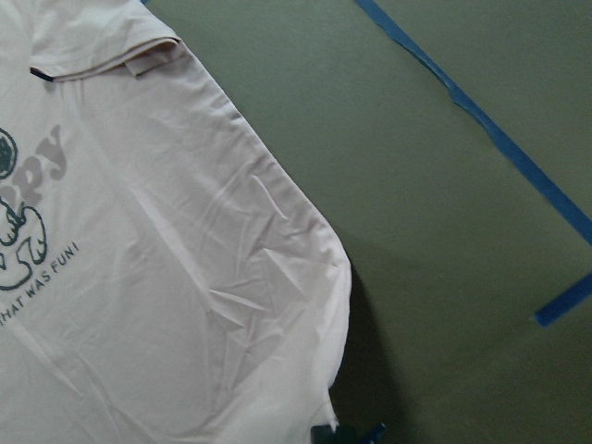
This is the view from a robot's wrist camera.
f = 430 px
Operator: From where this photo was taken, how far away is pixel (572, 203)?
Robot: around 271 mm
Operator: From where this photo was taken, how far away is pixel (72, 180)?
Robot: around 381 mm
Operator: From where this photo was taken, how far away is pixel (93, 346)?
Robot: around 361 mm
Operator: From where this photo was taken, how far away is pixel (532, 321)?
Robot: around 270 mm
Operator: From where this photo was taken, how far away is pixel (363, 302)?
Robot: around 306 mm
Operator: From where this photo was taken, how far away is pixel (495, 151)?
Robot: around 290 mm
